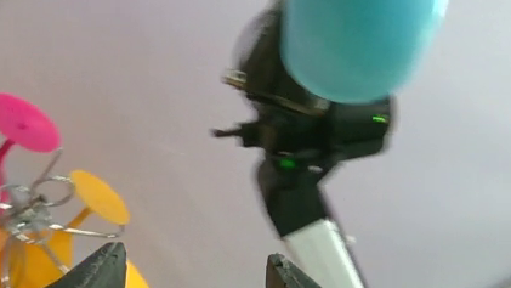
fingertip advance needed to reach the rack located at (24, 210) ... 14.9 cm
the rack located at (24, 210) lateral offset from jaws ... 13.9 cm to the left
